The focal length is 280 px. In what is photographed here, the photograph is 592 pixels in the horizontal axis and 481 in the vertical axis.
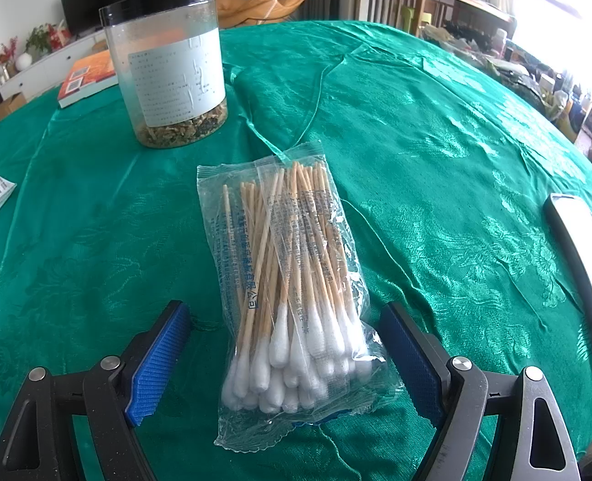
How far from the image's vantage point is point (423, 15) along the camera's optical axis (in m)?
1.39

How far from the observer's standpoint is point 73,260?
13.0 cm

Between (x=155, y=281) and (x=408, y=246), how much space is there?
131 millimetres

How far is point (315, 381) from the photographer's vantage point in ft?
0.27

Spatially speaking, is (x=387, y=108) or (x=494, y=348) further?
(x=387, y=108)

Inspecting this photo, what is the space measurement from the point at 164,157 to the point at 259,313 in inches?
5.80

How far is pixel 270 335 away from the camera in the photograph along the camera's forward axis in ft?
0.29

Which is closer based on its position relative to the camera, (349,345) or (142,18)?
(349,345)

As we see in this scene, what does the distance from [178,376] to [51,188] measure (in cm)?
19.4

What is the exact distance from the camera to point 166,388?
0.318ft

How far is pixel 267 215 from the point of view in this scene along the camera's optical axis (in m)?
0.11

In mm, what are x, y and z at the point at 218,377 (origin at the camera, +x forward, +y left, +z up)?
(103, 31, -56)

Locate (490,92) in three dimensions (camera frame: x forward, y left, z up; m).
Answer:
(0.300, -0.290, 0.211)

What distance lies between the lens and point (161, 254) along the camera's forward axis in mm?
136

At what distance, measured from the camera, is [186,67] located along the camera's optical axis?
0.487 feet

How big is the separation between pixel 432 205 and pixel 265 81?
0.660 feet

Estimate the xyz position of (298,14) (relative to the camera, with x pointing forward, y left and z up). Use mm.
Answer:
(1914, -56, 1987)

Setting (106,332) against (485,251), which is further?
(485,251)

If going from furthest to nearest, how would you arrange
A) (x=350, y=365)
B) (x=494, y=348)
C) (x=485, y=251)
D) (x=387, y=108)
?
(x=387, y=108) → (x=485, y=251) → (x=494, y=348) → (x=350, y=365)

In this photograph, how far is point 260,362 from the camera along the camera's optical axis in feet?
0.28

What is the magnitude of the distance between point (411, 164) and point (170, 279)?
0.560 ft

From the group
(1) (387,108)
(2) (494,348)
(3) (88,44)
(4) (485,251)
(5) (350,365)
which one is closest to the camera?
(5) (350,365)

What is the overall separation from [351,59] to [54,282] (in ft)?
1.28
